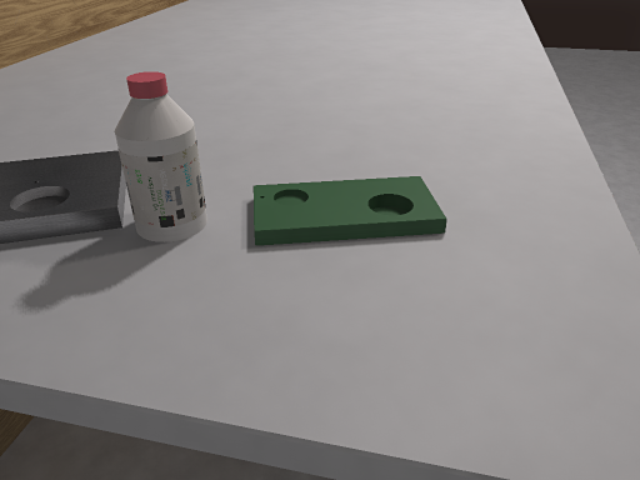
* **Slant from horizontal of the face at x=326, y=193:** 0°
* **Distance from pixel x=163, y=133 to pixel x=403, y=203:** 22.7 centimetres
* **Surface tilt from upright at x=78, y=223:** 0°
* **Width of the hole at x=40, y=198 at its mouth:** 5.1 centimetres
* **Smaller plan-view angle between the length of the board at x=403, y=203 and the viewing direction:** 84°
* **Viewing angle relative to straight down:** 58°
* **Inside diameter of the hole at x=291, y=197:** 3.3 centimetres
